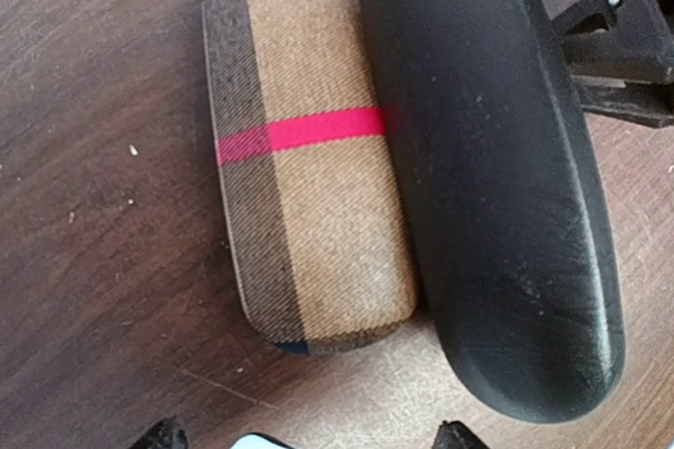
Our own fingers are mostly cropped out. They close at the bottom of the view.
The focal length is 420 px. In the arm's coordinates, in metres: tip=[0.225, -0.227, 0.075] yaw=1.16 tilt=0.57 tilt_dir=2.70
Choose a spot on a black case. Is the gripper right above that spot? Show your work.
Black case: at (496, 163)
Where the gripper would land: (305, 385)
Error right in the picture ≈ 0.043 m
Error up in the picture ≈ 0.068 m
Picture right, in the arm's axes = (cos(yaw), sin(yaw)) = (cos(1.16), sin(1.16)) = (0.399, 0.917)
Picture up, in the arm's axes = (-sin(yaw), cos(yaw)) = (-0.917, 0.399)
Move = error right × picture right + error up × picture up = 0.043 × (0.399, 0.917) + 0.068 × (-0.917, 0.399) = (-0.045, 0.067) m
New position = tip + move = (0.225, -0.227) + (-0.045, 0.067) = (0.180, -0.160) m
Distance to move = √((-0.045)² + 0.067²) = 0.081 m
Lined up (within 0.02 m)? 0.081 ≥ 0.02, so no
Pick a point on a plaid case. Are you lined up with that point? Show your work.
Plaid case: at (308, 151)
Where the gripper would land: (305, 385)
Error right in the picture ≈ -0.001 m
Error up in the picture ≈ 0.079 m
Picture right, in the arm's axes = (cos(yaw), sin(yaw)) = (cos(1.16), sin(1.16)) = (0.399, 0.917)
Picture up, in the arm's axes = (-sin(yaw), cos(yaw)) = (-0.917, 0.399)
Move = error right × picture right + error up × picture up = -0.001 × (0.399, 0.917) + 0.079 × (-0.917, 0.399) = (-0.073, 0.031) m
New position = tip + move = (0.225, -0.227) + (-0.073, 0.031) = (0.152, -0.196) m
Distance to move = √((-0.073)² + 0.031²) = 0.079 m
Lined up (within 0.02 m)? 0.079 ≥ 0.02, so no
